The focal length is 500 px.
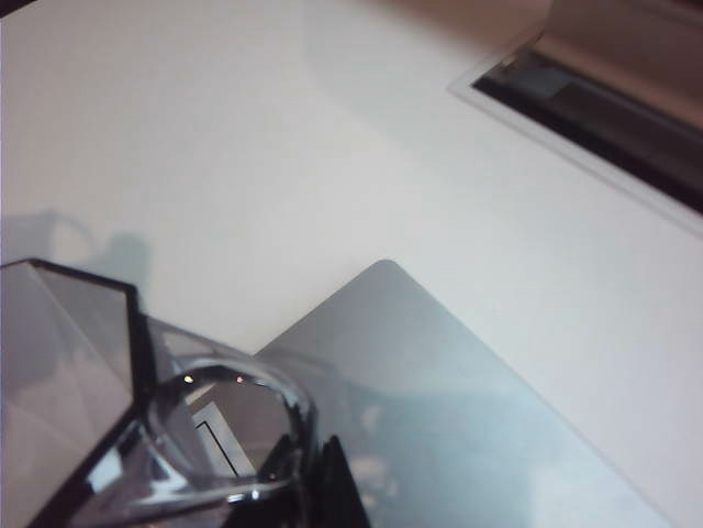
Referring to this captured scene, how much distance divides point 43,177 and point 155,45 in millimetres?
185

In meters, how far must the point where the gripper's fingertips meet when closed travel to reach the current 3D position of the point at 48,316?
0.060

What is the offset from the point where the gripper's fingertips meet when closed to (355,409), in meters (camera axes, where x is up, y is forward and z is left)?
(-0.038, 0.160, -0.008)

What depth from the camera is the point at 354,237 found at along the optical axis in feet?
1.116

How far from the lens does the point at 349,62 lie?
44.8 centimetres

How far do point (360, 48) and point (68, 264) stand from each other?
0.996ft

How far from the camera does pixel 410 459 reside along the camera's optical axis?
23.9 cm

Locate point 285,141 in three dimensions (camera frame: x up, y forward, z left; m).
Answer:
(0.098, 0.404, 0.059)

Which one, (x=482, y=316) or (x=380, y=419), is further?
(x=482, y=316)

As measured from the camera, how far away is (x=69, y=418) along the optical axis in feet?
0.277

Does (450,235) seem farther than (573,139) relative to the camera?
No

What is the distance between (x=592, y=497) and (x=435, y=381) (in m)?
0.084

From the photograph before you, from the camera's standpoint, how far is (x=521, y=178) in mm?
345

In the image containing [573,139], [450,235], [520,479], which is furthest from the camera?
[573,139]

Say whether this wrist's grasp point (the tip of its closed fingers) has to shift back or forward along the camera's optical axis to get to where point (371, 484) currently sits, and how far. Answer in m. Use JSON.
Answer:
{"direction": "forward", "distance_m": 0.140}

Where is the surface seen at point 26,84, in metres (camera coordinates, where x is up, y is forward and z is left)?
(0.184, 0.515, 0.341)

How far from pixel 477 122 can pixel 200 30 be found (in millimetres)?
318

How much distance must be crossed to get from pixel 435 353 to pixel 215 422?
12.1 centimetres

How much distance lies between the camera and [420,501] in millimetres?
229

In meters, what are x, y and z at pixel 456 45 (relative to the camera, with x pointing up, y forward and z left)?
(0.188, 0.437, -0.086)

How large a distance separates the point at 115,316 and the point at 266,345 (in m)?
0.186

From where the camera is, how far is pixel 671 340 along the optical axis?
0.887 ft

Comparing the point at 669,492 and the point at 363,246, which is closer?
the point at 669,492

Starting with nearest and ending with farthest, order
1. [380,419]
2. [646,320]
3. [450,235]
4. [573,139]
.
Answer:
[380,419], [646,320], [450,235], [573,139]

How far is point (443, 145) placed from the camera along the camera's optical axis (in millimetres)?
374

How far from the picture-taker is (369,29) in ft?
1.548

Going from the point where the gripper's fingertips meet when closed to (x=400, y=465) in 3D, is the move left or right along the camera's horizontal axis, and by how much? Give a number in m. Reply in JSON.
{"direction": "right", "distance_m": 0.029}
